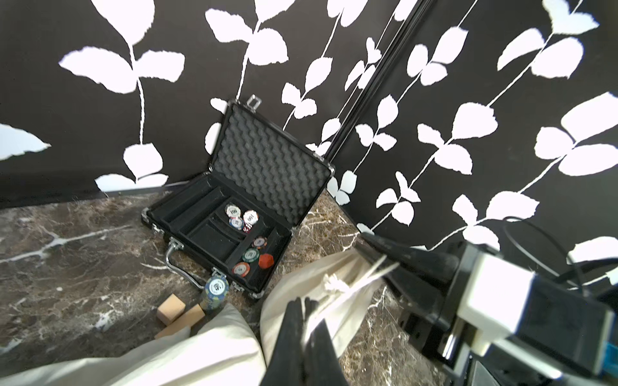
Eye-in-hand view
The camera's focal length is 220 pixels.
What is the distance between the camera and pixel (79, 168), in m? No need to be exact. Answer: Close to 0.44 m.
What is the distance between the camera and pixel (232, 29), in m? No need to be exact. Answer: Close to 0.43 m.
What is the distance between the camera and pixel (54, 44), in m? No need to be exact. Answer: Close to 0.31 m.
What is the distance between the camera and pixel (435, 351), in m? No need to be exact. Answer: Close to 0.17 m.
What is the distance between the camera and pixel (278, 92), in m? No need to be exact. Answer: Close to 0.59 m.
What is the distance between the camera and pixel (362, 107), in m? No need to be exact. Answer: Close to 0.83 m.
